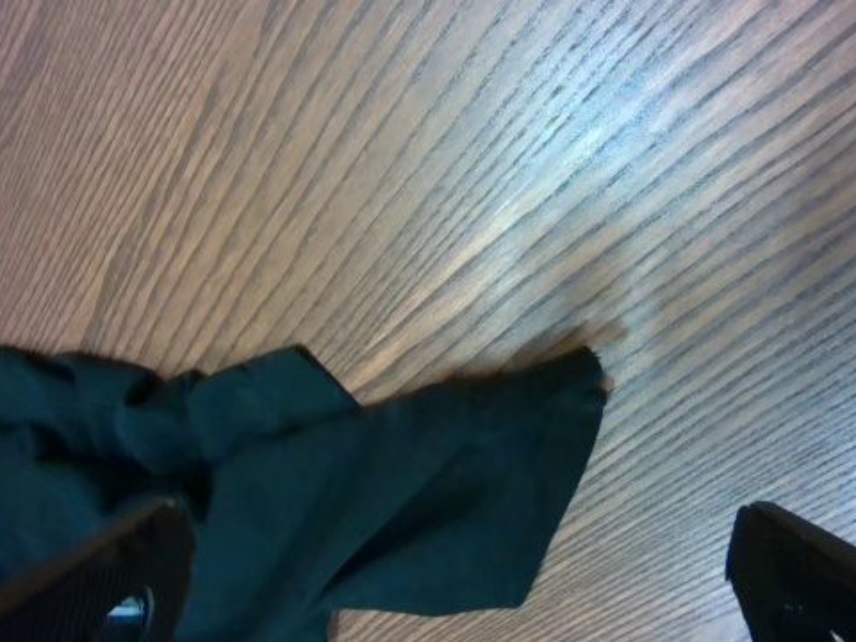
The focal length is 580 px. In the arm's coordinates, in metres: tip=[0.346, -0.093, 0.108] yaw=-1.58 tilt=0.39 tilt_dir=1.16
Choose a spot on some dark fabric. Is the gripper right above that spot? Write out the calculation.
Dark fabric: at (380, 507)
Going straight down, the gripper lands at: (581, 331)
Gap right in the image: about -0.071 m
Gap up in the image: about -0.077 m
Image right, in the arm's axes = (cos(yaw), sin(yaw)) = (cos(-1.58), sin(-1.58)) = (-0.009, -1.000)
Image up, in the arm's axes = (-sin(yaw), cos(yaw)) = (1.000, -0.009)
Move = gap right * image right + gap up * image up = -0.071 * (-0.009, -1.000) + (-0.077) * (1.000, -0.009) = (-0.076, 0.072) m
Goal = tip + move = (0.346, -0.093) + (-0.076, 0.072) = (0.270, -0.021) m
Distance to move = sqrt((-0.076)^2 + 0.072^2) = 0.105 m
Lined up (within 0.02 m)? 0.105 >= 0.02, so no
